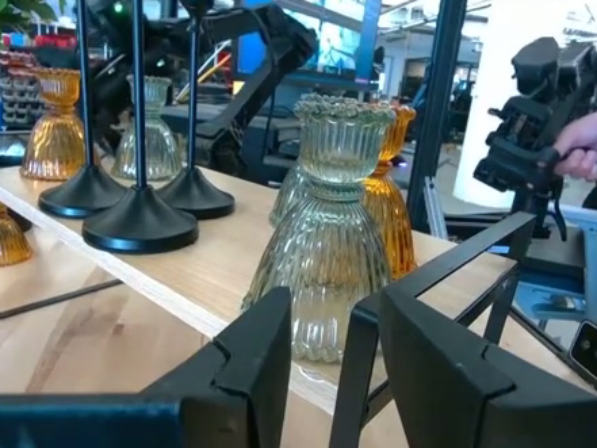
depth check: the spot at (321, 344) beyond the spot at (248, 278)? (yes/no)
Answer:
no
What is the direct line distance between the spot at (236, 122) and the spot at (563, 398) (cm)? Leave out the unit.
Answer:
67.9
farther from camera: the spot at (563, 398) or the spot at (236, 122)?
Answer:
spot at (236, 122)
